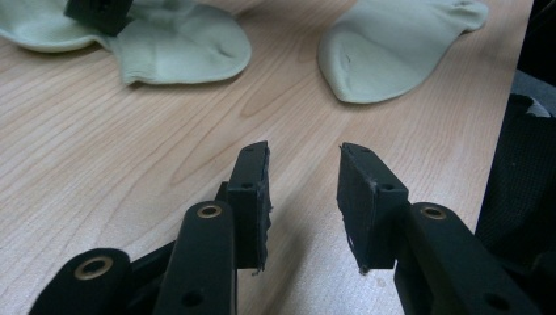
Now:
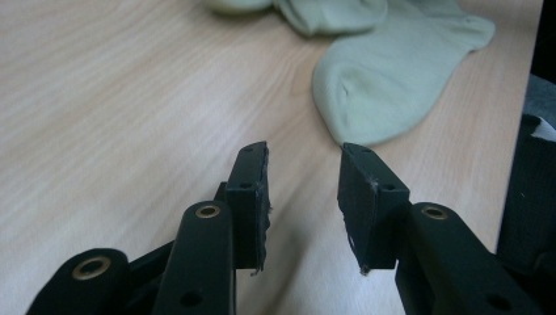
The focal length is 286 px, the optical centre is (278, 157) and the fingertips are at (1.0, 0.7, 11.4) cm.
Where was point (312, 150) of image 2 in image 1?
[317, 108]
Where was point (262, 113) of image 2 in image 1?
[272, 76]
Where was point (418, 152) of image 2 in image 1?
[415, 114]
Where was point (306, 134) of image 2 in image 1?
[311, 94]
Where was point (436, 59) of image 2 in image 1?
[432, 36]
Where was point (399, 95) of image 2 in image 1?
[397, 63]
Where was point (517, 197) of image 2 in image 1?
[507, 165]
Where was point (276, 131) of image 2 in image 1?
[285, 90]
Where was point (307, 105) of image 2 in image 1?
[313, 70]
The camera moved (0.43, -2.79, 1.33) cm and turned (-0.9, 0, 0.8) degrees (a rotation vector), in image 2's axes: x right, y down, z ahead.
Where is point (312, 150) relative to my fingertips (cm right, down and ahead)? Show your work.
In image 1: (317, 108)
Lens distortion: small
With the camera's turn undone = (317, 108) rotated by (0.9, 0, -0.8) degrees = (316, 103)
Disparity in y = 103 - 150 = -47 px
Pixels from centre = 103 - 157 = -54 px
Depth = (focal length * move down - pixels from centre * move ahead) / disparity = (286 * (-2.79) - (-54) * 1.33) / (-47) = (-797.94 - (-71.82)) / (-47) = -726.12 / (-47) = 15.4 cm
Right of the camera = (x - centre x) * depth / focal length = (312 - 278) * 15.4 / 286 = 1.8 cm
Down from the camera = (y - centre y) * depth / focal length = (150 - 157) * 15.4 / 286 = -0.4 cm
From the fingertips = (right, down, depth) - fingertips = (1.8, -0.4, 15.4) - (1.0, 0.7, 11.4) = (0.8, -1.1, 4.0) cm
Would closing now pinch that exact spot? no
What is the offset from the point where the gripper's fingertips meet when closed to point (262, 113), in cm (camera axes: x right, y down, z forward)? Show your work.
In image 1: (272, 76)
Lens distortion: small
With the camera's turn undone = (272, 76) rotated by (0.9, 0, -0.8) degrees = (271, 71)
Disparity in y = 71 - 113 = -42 px
Pixels from centre = 71 - 157 = -86 px
Depth = (focal length * move down - pixels from centre * move ahead) / disparity = (286 * (-2.79) - (-86) * 1.33) / (-42) = (-797.94 - (-114.38)) / (-42) = -683.56 / (-42) = 16.3 cm
Right of the camera = (x - centre x) * depth / focal length = (262 - 278) * 16.3 / 286 = -0.9 cm
Down from the camera = (y - centre y) * depth / focal length = (113 - 157) * 16.3 / 286 = -2.5 cm
From the fingertips = (right, down, depth) - fingertips = (-0.9, -2.5, 16.3) - (1.0, 0.7, 11.4) = (-1.9, -3.2, 4.9) cm
Would closing now pinch that exact spot? no
